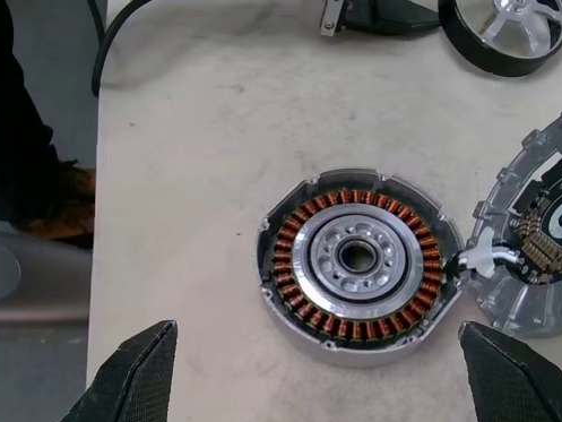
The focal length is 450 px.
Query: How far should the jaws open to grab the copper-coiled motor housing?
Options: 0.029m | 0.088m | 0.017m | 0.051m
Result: 0.088m
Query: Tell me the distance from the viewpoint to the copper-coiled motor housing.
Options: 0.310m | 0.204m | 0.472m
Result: 0.204m
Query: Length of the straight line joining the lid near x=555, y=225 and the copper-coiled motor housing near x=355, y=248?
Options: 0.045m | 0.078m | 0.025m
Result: 0.078m
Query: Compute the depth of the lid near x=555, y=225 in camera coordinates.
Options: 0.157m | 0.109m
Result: 0.157m
